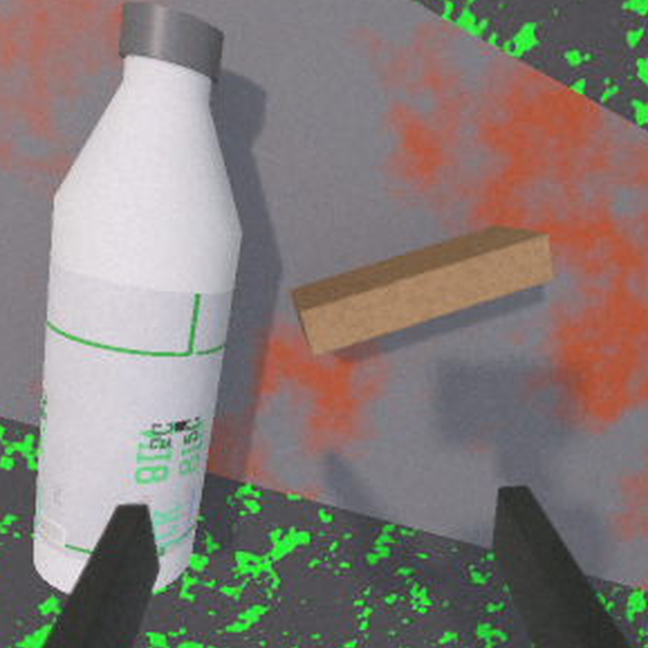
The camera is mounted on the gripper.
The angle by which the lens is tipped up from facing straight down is 16 deg.
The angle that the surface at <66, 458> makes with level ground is 32 deg.
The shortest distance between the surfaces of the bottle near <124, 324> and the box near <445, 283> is 2.3 centimetres.
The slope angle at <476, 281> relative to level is 0 deg.
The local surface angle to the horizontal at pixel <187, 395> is 43 deg.
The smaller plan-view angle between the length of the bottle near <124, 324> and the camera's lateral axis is 78 deg.
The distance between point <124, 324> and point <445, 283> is 10.7 centimetres.
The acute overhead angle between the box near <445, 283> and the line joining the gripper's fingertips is 14 deg.
